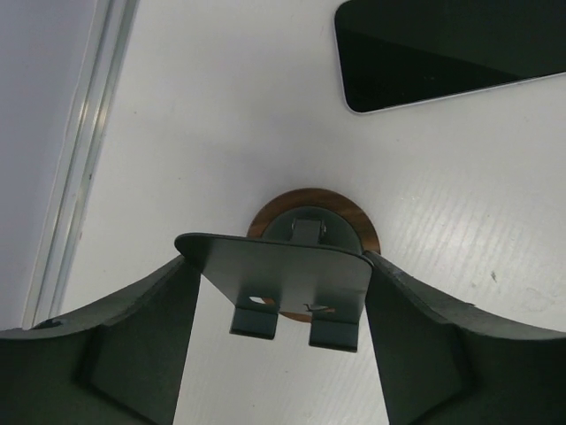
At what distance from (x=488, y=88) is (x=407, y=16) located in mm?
65

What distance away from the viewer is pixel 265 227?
0.24 metres

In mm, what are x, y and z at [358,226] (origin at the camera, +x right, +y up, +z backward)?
(49, -5, -231)

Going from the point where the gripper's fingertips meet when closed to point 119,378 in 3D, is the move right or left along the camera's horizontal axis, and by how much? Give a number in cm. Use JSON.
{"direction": "left", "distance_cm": 3.5}

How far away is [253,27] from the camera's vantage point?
23.3 centimetres

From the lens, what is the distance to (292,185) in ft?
0.79

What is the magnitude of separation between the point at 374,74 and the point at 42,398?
0.22m

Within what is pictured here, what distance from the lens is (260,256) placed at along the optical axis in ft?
0.38

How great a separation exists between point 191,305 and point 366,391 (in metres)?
0.17

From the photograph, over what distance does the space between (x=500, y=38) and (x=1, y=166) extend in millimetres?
359

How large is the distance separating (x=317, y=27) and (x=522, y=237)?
7.36 inches

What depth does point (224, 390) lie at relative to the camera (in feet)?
0.89

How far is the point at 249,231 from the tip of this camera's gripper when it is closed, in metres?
0.10

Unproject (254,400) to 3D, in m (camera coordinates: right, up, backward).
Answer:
(-0.024, -0.141, -0.267)

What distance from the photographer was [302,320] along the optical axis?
0.25 meters

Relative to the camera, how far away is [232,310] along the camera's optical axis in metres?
0.26

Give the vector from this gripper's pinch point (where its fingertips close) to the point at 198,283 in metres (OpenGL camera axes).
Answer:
(-0.034, -0.010, 0.006)

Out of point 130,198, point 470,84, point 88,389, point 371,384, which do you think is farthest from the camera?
point 130,198

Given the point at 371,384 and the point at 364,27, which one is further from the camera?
the point at 371,384

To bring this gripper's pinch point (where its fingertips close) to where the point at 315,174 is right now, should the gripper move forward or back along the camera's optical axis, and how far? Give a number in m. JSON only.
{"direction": "forward", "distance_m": 0.087}

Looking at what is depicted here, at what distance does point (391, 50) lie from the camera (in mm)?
211

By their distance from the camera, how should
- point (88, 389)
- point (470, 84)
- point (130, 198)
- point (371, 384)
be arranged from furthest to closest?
point (130, 198), point (371, 384), point (470, 84), point (88, 389)

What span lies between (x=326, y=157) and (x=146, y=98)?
140 millimetres

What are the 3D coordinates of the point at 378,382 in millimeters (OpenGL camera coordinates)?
(66, -117, -245)

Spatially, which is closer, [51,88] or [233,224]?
[233,224]

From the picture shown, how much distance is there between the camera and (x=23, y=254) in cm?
31.5
